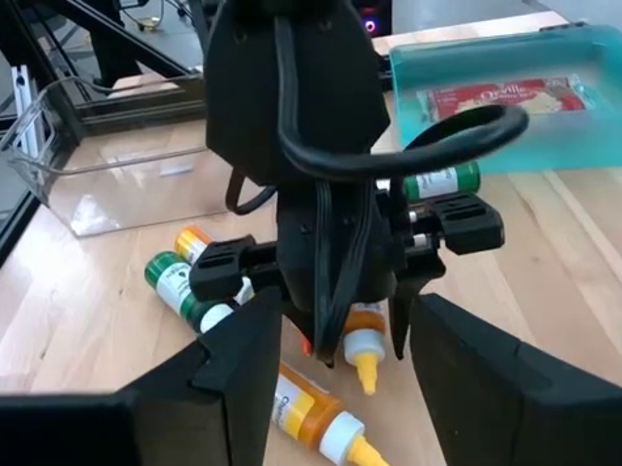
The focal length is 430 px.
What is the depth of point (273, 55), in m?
0.138
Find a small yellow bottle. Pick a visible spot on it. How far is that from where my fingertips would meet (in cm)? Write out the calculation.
Where the fingertips would meet: at (351, 306), depth ≈ 10.9 cm
Small yellow bottle: at (309, 414), depth ≈ 24.9 cm
Forward = object depth - fingertip depth = 24.9 - 10.9 = 14.0 cm
Right of the fingertips ≈ -1.1 cm
Down from the fingertips ≈ 8.8 cm
Distance = √(forward² + right² + down²) = √(14.0² + (-1.1)² + 8.8²) = 16.6 cm
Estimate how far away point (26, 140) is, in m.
0.525
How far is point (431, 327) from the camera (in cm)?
8.9
